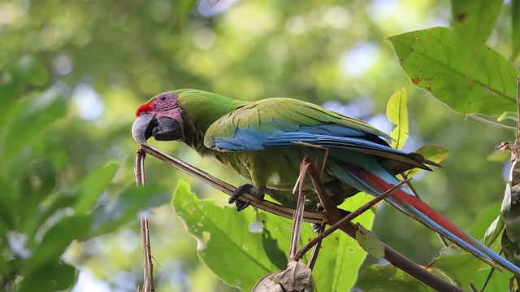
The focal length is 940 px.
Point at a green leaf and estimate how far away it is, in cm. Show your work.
Pixel: (453, 75)
Opposite edges: (390, 39), (515, 102)
Size in the image = √((515 - 390)² + (102 - 39)²) = 140 px
Actual size ≈ 25.2 cm
Distance from the camera = focal length · actual size / size in the image = 940 · 25.2 / 140 = 169.2 cm
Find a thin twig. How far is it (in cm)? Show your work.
Pixel: (418, 196)
Opposite edges: (402, 173), (446, 246)
Size in the image = √((446 - 402)² + (246 - 173)²) = 85 px
Actual size ≈ 15.4 cm
Distance from the camera = focal length · actual size / size in the image = 940 · 15.4 / 85 = 170.3 cm
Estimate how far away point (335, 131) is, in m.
1.817
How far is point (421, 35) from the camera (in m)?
1.674
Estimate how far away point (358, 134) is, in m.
1.785
